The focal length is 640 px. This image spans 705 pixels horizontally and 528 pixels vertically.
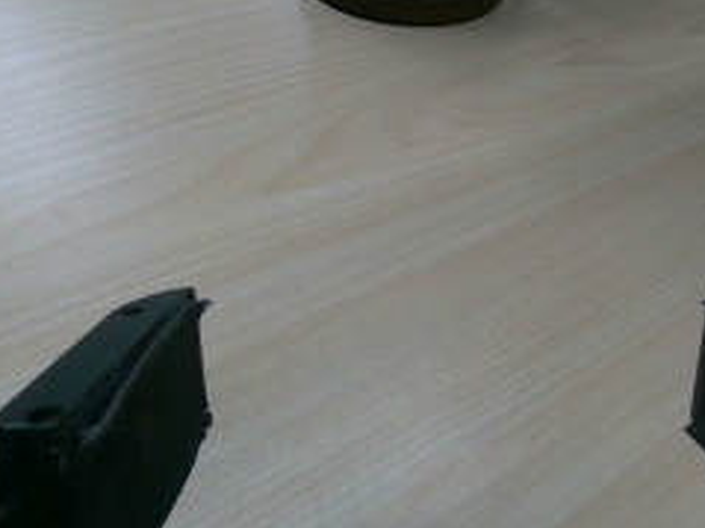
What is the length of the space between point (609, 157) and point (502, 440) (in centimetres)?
12.9

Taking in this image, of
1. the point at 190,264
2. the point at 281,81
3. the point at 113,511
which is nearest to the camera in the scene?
the point at 113,511

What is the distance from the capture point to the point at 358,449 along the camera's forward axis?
0.487ft

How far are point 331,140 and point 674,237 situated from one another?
0.12 meters

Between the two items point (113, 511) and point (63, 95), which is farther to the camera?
point (63, 95)

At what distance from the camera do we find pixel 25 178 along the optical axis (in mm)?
213

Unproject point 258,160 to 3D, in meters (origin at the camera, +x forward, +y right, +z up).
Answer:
(0.223, -0.032, 0.035)

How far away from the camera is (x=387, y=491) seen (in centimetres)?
14.2

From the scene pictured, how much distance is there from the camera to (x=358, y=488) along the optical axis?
14.2 centimetres

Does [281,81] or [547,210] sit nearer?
[547,210]

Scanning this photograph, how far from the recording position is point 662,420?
15.4 cm

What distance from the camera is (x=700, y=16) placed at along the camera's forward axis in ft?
1.05

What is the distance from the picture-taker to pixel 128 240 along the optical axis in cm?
19.4

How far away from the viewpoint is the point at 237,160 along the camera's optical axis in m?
0.22

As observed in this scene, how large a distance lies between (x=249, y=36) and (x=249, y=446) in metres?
0.20

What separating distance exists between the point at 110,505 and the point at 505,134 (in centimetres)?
20.4

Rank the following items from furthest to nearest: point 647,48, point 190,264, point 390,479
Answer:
point 647,48
point 190,264
point 390,479

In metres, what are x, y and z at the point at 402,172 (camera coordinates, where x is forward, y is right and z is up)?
(0.221, 0.018, 0.031)

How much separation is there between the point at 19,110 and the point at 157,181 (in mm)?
68

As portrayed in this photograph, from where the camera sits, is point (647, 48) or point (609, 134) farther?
point (647, 48)

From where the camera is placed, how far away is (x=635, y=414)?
0.16 meters

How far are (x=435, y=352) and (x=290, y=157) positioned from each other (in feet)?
0.31

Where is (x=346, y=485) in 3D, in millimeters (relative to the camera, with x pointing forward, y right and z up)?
(142, -1, -49)
